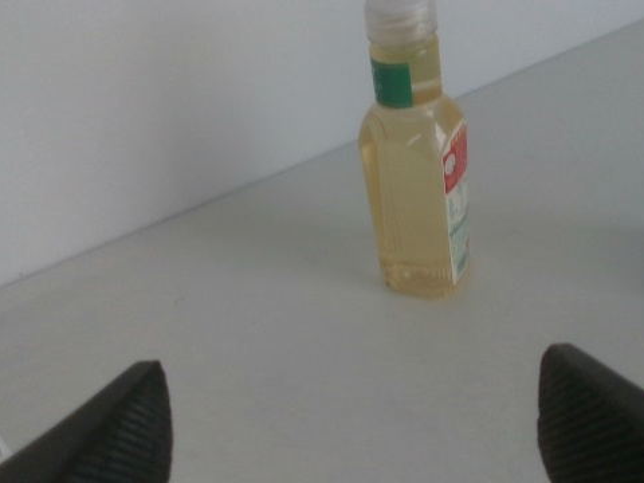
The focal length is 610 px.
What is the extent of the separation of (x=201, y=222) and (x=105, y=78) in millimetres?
149

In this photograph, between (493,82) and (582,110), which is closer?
(582,110)

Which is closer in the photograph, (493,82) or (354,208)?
(354,208)

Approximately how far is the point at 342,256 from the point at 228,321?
4.13 inches

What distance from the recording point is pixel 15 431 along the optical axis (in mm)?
419

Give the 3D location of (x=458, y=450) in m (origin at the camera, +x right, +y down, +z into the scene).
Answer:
(0.078, 0.119, 0.343)

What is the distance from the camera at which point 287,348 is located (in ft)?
1.408

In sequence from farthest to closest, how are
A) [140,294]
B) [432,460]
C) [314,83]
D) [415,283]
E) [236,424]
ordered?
[314,83]
[140,294]
[415,283]
[236,424]
[432,460]

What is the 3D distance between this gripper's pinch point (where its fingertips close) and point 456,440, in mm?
254

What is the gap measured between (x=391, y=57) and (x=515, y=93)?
359 millimetres

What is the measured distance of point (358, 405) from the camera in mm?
380

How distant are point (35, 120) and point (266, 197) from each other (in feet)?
0.664

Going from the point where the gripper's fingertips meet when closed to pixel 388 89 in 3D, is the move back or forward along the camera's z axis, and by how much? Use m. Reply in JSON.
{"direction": "forward", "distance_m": 0.228}

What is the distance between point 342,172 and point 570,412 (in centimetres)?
49.8

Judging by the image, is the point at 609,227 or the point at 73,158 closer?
the point at 609,227

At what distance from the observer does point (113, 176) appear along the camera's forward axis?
21.32 inches

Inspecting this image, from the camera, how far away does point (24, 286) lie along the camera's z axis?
546mm

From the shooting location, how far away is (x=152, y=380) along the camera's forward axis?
0.106m

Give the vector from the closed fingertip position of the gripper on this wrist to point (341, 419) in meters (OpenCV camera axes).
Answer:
(0.003, 0.081, 0.256)

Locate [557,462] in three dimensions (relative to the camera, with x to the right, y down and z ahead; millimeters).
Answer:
(43, 40, 110)

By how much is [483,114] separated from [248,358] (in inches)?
14.28

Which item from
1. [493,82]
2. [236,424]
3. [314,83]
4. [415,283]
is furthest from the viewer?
[493,82]

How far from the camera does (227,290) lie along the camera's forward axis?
1.607 feet

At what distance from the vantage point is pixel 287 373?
411mm

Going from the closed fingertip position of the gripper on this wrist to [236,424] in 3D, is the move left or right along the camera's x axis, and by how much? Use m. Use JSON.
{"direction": "left", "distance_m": 0.063}

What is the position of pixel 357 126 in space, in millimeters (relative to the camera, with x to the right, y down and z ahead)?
(36, -117, 620)

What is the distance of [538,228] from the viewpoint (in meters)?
0.475
